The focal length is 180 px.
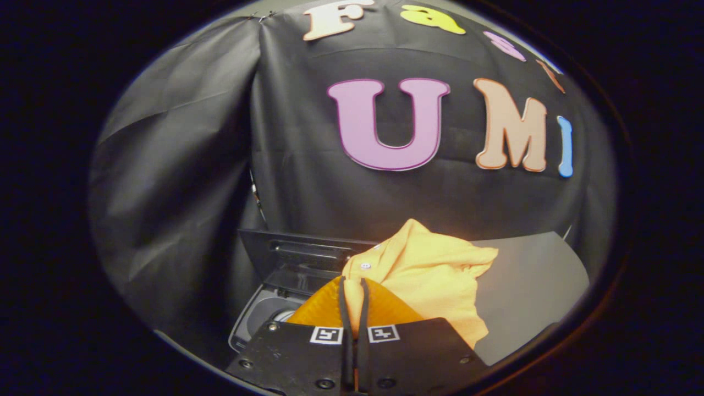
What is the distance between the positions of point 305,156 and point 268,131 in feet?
0.468

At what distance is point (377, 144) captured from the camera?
1.485 ft

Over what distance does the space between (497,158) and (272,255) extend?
25.97 inches

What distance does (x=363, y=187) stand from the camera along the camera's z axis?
20.72 inches

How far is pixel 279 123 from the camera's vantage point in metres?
0.414

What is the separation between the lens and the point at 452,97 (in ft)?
1.111

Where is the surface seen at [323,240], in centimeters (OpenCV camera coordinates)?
(-5.9, 7.1, 31.1)

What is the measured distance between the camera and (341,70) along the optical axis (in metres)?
0.342

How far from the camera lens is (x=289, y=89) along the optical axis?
0.380m

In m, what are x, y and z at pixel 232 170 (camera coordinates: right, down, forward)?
(-0.343, -0.111, 0.407)

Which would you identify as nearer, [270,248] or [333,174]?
[270,248]

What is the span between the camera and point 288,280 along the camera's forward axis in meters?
0.404

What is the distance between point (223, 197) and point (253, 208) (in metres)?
0.146

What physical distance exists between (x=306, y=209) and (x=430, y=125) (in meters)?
0.483

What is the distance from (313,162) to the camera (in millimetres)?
500

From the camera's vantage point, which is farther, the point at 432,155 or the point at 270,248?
the point at 432,155

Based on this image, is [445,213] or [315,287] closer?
[315,287]

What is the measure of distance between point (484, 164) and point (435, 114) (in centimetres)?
21.3

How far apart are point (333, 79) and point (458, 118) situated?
35.1 centimetres

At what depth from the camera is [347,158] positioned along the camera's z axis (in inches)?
19.17

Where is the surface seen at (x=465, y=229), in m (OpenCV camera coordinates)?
(0.370, 0.093, 0.533)
